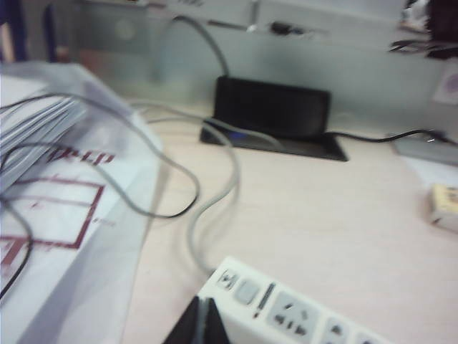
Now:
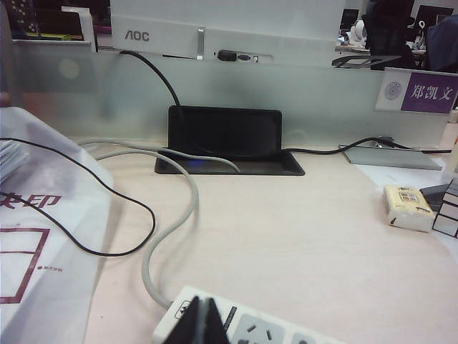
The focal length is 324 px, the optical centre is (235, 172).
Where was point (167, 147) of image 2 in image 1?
[213, 116]
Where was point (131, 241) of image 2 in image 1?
[176, 205]
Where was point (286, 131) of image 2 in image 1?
[333, 113]
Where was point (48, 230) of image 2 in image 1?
[103, 186]
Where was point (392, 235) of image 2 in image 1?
[434, 235]
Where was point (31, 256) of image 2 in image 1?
[88, 208]
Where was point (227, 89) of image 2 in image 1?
[278, 64]
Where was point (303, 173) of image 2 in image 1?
[347, 159]
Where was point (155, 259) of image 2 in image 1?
[198, 226]
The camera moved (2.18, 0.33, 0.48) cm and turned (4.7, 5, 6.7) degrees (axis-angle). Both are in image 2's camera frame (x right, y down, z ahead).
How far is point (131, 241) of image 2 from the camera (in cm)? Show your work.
Match in image 1: (176, 205)
Lens distortion: small
Corrected for the turn = (176, 205) rotated by (-4.7, -5, -6.7) degrees = (151, 242)
Disparity in x = 151 - 131 = 20 px
Pixels from centre = 151 - 235 = -84 px
Depth = (focal length * move right - pixels from centre * move ahead) / disparity = (324 * 2.18 - (-84) * 0.48) / 20 = (706.32 - (-40.32)) / 20 = 746.64 / 20 = 37.3 cm
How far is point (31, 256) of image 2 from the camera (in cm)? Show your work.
Match in image 1: (88, 208)
Lens distortion: small
Corrected for the turn = (88, 208) rotated by (-4.7, -5, -6.7) degrees = (57, 257)
Disparity in x = 57 - 31 = 26 px
Pixels from centre = 57 - 235 = -178 px
Depth = (focal length * move right - pixels from centre * move ahead) / disparity = (324 * 2.18 - (-178) * 0.48) / 26 = (706.32 - (-85.44)) / 26 = 791.76 / 26 = 30.5 cm
